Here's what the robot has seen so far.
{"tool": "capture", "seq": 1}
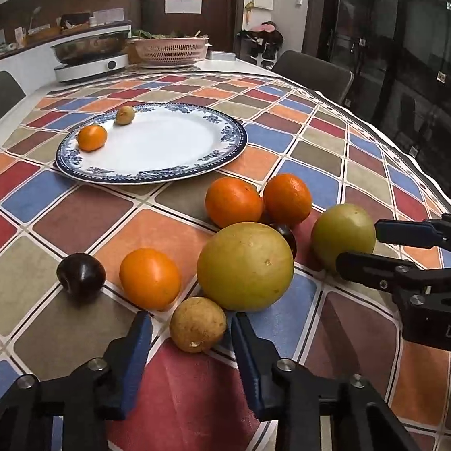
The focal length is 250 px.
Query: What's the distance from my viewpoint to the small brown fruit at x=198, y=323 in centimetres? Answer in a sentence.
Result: The small brown fruit at x=198, y=323 lies at roughly 11.1 centimeters from the camera.
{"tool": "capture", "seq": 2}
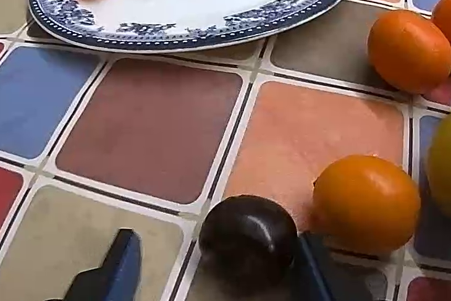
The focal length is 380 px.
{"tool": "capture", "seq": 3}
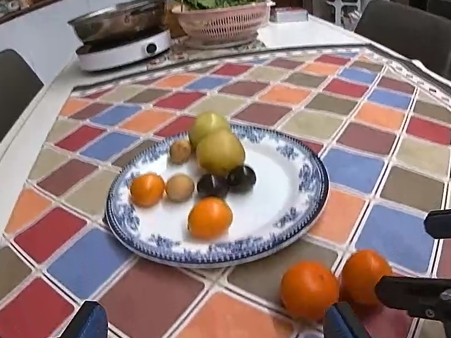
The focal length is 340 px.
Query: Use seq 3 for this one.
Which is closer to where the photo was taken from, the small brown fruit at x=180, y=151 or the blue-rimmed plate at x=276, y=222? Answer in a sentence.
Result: From the camera's viewpoint, the closer of the small brown fruit at x=180, y=151 and the blue-rimmed plate at x=276, y=222 is the blue-rimmed plate.
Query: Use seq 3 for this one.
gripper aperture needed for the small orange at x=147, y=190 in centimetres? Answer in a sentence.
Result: The width across the small orange at x=147, y=190 works out to 3.5 centimeters.
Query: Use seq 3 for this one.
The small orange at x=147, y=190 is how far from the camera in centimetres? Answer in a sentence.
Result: The picture puts the small orange at x=147, y=190 at a depth of 31.6 centimeters.
